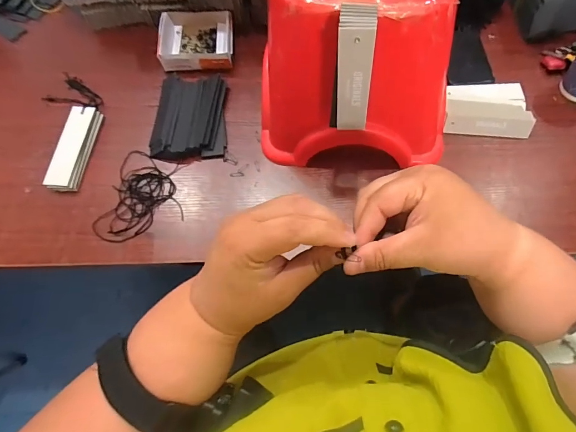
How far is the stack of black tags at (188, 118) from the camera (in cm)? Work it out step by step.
Endpoints: (174, 74), (174, 162)
Actual span: about 12.8 cm
Span in the image = 162 - 74 = 88 px
Focal length: about 360 px
Depth = focal length * actual span / span in the image = 360 * 12.8 / 88 = 52.4 cm
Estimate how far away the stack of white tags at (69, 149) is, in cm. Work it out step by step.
Endpoints: (89, 106), (58, 191)
Actual span: about 12.8 cm
Span in the image = sqrt((89 - 58)^2 + (191 - 106)^2) = 90 px
Depth = focal length * actual span / span in the image = 360 * 12.8 / 90 = 51.2 cm
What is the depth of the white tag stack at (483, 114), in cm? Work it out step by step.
Endpoints: (446, 112), (535, 119)
Actual span: about 13.8 cm
Span in the image = sqrt((535 - 446)^2 + (119 - 112)^2) = 89 px
Depth = focal length * actual span / span in the image = 360 * 13.8 / 89 = 55.8 cm
